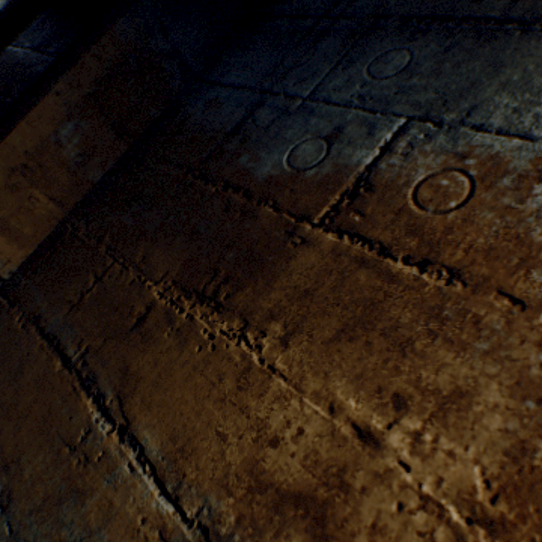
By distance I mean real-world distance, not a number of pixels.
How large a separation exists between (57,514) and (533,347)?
95 centimetres

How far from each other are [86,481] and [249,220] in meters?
0.71

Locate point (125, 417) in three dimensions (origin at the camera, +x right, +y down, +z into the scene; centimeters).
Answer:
(-32, 33, 101)

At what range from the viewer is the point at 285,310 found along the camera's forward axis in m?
1.01

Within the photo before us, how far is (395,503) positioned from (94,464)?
62cm

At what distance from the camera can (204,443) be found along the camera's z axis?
90cm

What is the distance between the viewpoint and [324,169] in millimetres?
1218

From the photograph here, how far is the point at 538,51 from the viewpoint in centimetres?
116

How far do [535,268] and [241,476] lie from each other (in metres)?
0.62

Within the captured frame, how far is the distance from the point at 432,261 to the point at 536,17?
0.68m

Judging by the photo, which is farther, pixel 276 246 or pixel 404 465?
pixel 276 246

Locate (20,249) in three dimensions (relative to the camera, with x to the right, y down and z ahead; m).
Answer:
(-0.83, -0.07, 1.53)

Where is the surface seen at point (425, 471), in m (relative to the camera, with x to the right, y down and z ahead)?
(0.23, 0.31, 0.73)

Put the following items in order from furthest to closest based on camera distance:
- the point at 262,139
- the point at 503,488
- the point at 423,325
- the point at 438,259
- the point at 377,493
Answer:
the point at 262,139 > the point at 438,259 > the point at 423,325 > the point at 377,493 > the point at 503,488

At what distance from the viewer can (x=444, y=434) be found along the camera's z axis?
75cm

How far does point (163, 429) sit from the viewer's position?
951mm

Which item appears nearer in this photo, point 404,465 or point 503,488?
point 503,488

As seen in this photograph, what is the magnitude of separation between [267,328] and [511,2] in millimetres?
991

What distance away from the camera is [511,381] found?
0.77 metres

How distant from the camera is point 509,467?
70cm

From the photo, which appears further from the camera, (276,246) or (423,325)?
(276,246)

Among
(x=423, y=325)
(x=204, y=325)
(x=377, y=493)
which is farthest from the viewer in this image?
(x=204, y=325)

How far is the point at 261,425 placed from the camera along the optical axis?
34.5 inches
